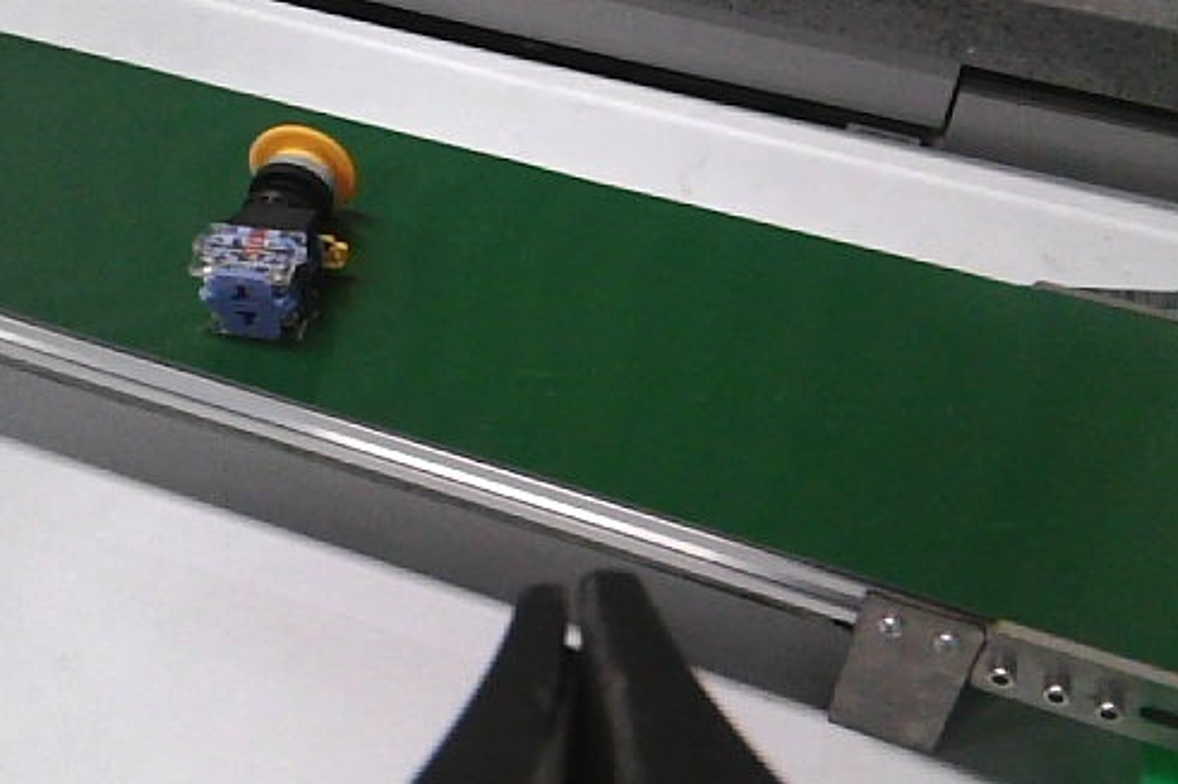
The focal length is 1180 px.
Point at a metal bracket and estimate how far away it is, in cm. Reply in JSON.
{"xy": [915, 650], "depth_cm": 33.8}
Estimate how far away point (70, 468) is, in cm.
43.6
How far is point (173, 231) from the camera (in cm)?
42.5
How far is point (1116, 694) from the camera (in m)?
0.318
